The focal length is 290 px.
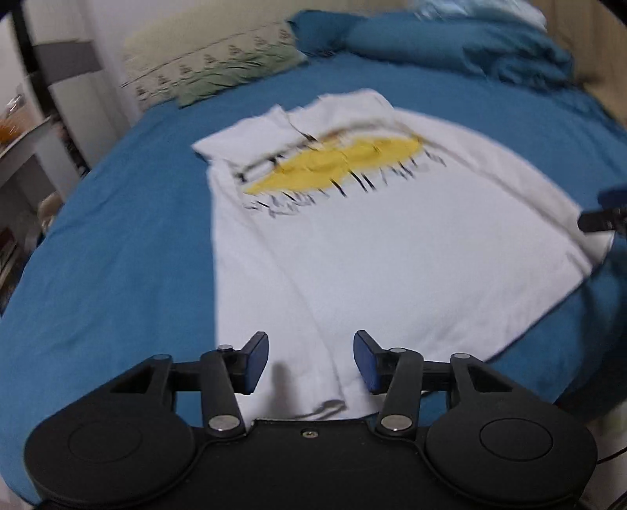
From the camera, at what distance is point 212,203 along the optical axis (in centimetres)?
36.9

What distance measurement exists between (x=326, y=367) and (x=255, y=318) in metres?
0.071

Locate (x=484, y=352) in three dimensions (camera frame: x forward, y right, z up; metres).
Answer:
(0.170, 0.123, -0.053)

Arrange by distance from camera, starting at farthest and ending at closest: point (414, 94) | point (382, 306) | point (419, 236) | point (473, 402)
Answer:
point (414, 94) > point (419, 236) > point (382, 306) > point (473, 402)

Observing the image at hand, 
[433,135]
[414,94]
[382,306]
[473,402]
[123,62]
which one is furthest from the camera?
[123,62]

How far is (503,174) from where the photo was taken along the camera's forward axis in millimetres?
283

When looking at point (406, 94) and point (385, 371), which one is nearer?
point (385, 371)

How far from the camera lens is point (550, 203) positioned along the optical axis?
0.238m

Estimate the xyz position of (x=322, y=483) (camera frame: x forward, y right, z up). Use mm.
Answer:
(44, 3, -38)

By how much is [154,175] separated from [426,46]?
31.78 inches

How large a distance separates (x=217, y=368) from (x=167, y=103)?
1.627m

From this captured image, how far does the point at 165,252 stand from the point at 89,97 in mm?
1414

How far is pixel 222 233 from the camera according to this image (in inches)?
12.21

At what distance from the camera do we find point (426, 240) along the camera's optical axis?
9.64 inches

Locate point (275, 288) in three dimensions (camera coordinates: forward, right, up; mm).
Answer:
(240, -27, -11)

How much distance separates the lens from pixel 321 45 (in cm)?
119.1

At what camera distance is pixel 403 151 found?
0.357 m

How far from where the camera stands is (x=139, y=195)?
1.538 ft

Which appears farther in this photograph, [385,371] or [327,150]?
[327,150]

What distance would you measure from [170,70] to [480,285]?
5.757 feet

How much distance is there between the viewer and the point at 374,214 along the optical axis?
0.282 m

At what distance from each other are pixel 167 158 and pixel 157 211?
0.857ft

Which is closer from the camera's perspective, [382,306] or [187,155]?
[382,306]
